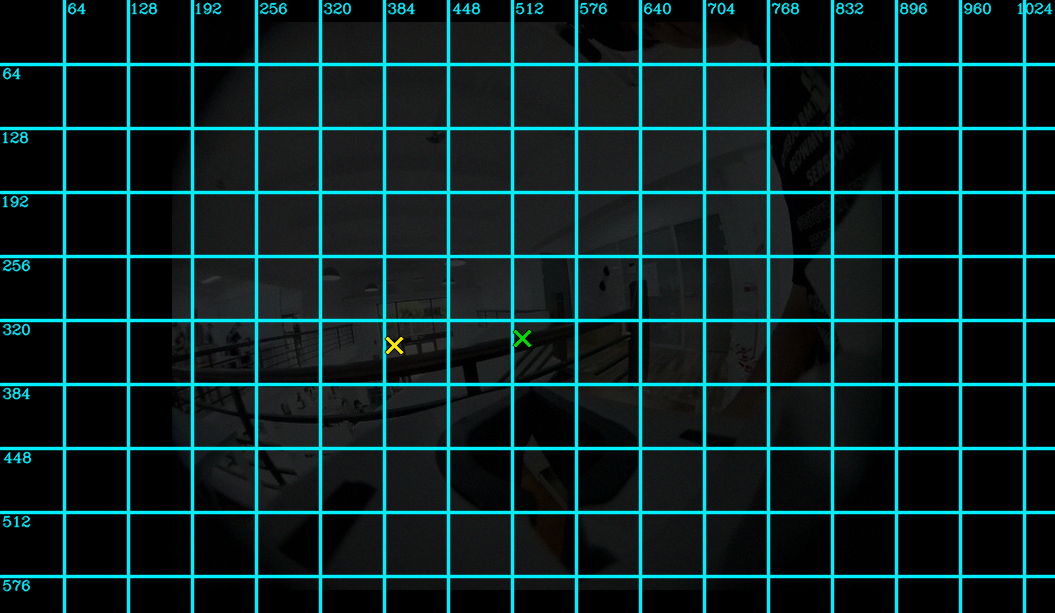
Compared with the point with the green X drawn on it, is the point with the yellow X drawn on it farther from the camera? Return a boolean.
True
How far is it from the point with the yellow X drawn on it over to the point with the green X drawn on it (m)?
About 7.25 meters.
